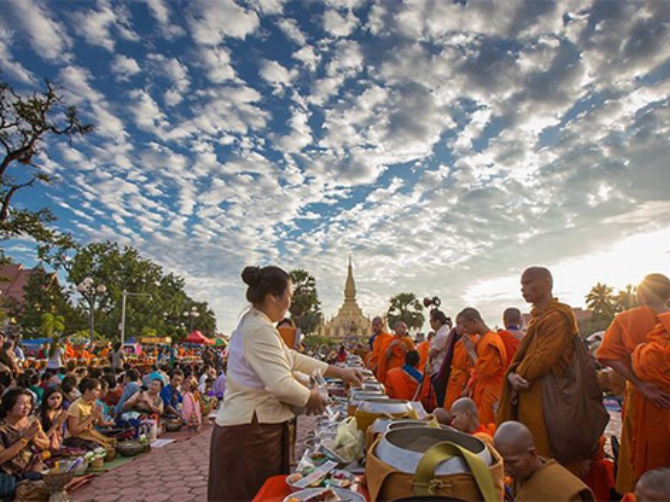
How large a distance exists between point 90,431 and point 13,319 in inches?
1666

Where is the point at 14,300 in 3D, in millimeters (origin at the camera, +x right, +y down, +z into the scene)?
(-33376, 5222, 45602)

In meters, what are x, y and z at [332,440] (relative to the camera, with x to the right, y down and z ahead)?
(-0.02, 1.10, 2.58)

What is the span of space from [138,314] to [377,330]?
35.1 m

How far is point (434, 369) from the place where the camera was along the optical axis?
6.50 m

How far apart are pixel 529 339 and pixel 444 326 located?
12.9 ft

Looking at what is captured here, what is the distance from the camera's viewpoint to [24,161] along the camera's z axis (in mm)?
16166

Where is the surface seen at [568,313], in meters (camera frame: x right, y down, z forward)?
(1.76, 0.48, 3.40)

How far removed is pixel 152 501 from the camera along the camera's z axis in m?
5.06

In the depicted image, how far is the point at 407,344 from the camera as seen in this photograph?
821cm

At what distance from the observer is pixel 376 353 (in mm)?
9128

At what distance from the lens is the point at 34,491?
183 inches

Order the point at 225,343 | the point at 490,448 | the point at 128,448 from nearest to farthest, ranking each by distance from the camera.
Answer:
the point at 490,448, the point at 128,448, the point at 225,343

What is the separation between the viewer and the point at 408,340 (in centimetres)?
836

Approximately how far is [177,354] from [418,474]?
1184 inches

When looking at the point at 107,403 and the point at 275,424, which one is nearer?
the point at 275,424

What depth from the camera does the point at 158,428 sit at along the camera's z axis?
8.80 metres

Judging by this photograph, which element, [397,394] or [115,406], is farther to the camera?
[115,406]

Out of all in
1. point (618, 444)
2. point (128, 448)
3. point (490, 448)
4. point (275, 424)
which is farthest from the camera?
point (128, 448)

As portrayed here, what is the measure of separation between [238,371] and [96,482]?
512 cm

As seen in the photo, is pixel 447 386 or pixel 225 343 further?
pixel 225 343

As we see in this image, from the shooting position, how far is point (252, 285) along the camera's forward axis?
2348mm

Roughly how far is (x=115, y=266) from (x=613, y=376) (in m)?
40.2
